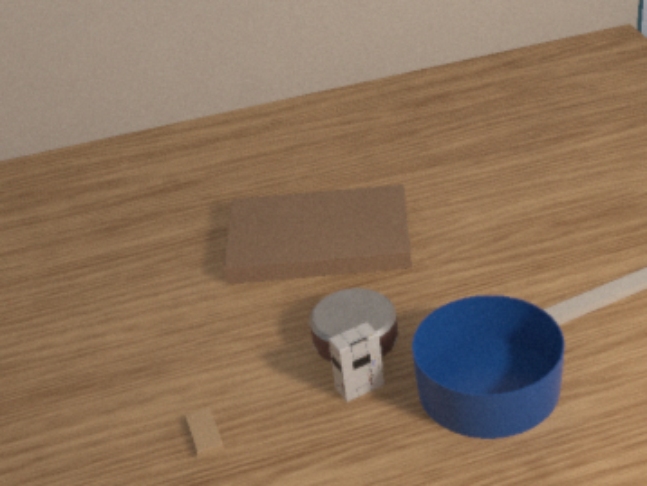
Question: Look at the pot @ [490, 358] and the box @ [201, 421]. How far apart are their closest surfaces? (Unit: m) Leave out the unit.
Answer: 0.182

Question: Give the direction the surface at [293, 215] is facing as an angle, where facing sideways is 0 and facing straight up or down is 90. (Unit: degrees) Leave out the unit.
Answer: 90

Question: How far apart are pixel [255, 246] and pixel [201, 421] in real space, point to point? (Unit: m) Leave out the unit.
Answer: 0.249

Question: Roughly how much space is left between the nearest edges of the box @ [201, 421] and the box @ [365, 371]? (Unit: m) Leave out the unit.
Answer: 0.116

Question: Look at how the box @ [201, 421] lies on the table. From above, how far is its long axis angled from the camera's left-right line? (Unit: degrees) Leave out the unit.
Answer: 72

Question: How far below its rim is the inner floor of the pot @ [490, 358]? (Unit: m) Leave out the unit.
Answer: 0.053

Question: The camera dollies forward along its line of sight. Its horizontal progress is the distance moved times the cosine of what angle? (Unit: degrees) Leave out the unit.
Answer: 35

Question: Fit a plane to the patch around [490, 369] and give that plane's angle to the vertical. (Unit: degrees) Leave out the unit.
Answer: 90

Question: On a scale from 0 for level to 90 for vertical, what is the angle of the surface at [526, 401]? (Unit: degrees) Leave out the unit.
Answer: 88

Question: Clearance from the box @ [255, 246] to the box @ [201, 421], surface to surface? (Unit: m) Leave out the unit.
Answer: 0.193

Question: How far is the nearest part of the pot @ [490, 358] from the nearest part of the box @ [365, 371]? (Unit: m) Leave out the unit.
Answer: 0.030

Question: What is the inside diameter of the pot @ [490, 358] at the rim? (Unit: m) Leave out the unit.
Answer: 0.134

